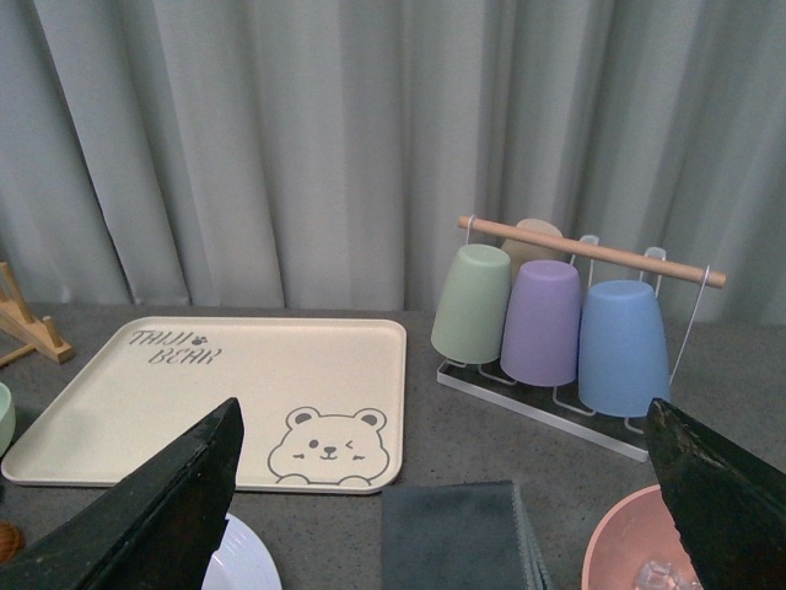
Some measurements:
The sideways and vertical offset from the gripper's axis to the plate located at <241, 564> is 0.12 metres left and 0.27 metres down.
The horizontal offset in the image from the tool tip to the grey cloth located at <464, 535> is 0.05 metres right.
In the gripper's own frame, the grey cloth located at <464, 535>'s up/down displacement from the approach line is 0.28 metres down.
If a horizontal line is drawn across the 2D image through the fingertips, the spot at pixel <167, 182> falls above it.
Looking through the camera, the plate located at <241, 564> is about 0.35 metres away.
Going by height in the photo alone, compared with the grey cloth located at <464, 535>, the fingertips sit higher.
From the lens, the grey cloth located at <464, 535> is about 0.39 metres away.
